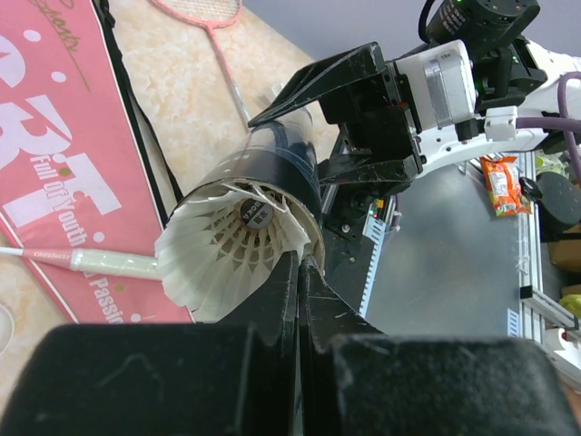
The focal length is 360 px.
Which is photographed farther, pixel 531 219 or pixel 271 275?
pixel 531 219

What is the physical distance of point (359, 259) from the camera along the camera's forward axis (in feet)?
1.923

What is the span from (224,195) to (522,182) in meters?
0.972

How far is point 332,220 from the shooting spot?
582 millimetres

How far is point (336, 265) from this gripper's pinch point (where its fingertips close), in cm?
41.9

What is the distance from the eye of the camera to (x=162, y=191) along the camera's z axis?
47.1cm

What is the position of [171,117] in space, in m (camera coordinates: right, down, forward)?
(-0.182, -0.148, 0.518)

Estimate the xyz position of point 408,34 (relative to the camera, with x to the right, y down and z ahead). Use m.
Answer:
(0.224, -0.363, 0.692)

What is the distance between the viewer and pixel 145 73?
1.715 ft

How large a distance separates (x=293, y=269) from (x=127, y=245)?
348mm

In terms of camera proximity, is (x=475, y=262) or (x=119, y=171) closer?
(x=119, y=171)

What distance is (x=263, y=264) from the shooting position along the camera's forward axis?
172 mm

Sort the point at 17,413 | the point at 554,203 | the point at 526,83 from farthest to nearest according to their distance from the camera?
the point at 554,203
the point at 526,83
the point at 17,413

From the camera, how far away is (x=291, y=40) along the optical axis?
2.345 feet

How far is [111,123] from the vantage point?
0.456m

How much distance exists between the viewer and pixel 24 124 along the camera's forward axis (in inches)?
15.95

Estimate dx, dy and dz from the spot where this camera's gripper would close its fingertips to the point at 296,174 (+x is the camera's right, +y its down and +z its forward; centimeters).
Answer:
(0.0, -4.0, 2.5)

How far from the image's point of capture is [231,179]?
0.482 ft

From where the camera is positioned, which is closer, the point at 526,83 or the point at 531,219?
the point at 526,83

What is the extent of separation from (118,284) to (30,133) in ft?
0.665

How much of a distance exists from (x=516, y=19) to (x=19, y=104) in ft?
1.686

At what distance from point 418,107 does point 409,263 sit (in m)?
0.430

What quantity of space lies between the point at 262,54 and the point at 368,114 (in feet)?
1.427

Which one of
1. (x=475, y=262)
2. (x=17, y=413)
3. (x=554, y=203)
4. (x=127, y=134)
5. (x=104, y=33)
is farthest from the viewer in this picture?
(x=554, y=203)

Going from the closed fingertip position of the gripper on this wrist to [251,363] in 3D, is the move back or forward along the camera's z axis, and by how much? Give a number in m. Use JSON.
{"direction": "back", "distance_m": 0.110}

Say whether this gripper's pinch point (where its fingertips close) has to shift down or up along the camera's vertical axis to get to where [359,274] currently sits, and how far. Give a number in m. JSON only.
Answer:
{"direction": "down", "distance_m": 0.072}

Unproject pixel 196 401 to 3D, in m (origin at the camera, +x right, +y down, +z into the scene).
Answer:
(-0.008, 0.016, 0.030)
